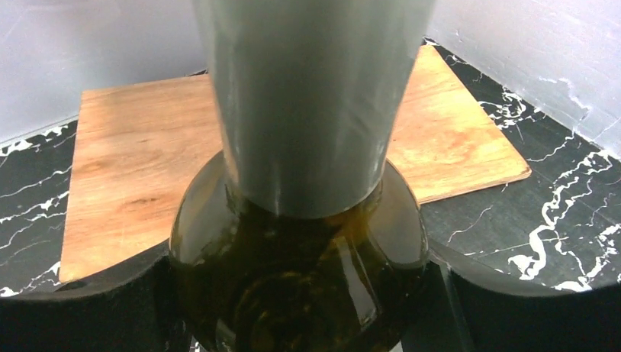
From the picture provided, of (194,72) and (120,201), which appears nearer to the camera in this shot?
(120,201)

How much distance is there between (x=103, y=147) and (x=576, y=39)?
1.651 feet

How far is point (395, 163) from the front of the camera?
1.090ft

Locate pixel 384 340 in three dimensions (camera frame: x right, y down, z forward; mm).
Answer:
(19, 43, 87)

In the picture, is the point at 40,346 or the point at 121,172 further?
the point at 121,172

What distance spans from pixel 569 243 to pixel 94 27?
516 millimetres

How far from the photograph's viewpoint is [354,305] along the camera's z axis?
82 mm

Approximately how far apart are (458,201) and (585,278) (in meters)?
0.121

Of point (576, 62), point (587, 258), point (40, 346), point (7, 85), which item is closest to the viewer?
point (40, 346)

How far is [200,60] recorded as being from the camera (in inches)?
16.68

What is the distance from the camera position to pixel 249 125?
0.224 ft

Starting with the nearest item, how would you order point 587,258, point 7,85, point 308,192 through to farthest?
point 308,192
point 587,258
point 7,85

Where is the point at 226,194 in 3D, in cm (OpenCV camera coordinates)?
(-2.2, 0.5, 8.7)

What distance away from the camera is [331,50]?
0.184 feet

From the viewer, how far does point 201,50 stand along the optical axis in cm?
41.6

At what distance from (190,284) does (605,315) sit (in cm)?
7.0

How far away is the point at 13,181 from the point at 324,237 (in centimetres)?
36.3

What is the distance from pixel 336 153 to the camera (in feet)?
0.233

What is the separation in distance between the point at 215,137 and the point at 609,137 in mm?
432

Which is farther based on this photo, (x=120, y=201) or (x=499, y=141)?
(x=499, y=141)

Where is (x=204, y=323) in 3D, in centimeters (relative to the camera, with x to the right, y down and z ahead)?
(-2.5, 3.4, 7.5)

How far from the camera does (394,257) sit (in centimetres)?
8.5

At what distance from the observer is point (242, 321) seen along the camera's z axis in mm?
80
